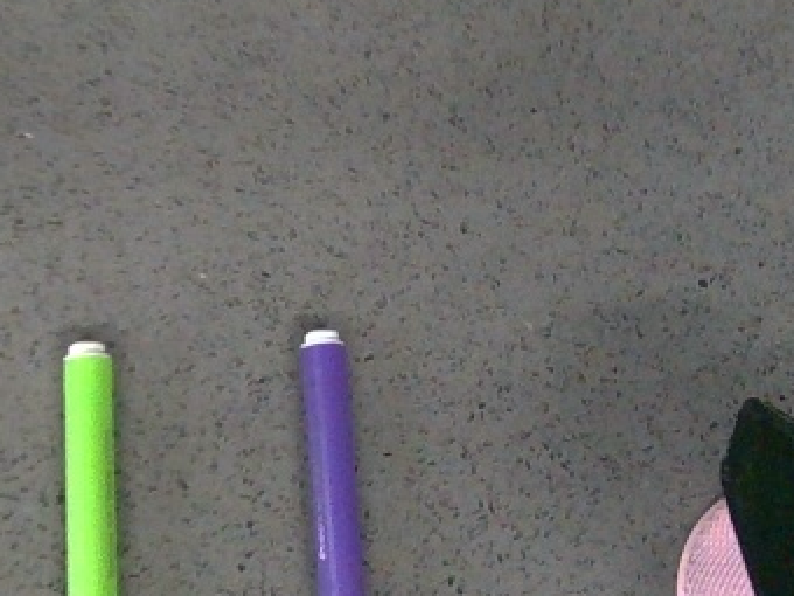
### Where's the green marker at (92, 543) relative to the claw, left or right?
left

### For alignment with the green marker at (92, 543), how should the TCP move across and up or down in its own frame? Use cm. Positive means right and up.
-6.2, -15.8

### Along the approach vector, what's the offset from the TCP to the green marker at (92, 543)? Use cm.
12.7

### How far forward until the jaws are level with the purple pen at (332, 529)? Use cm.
13.8

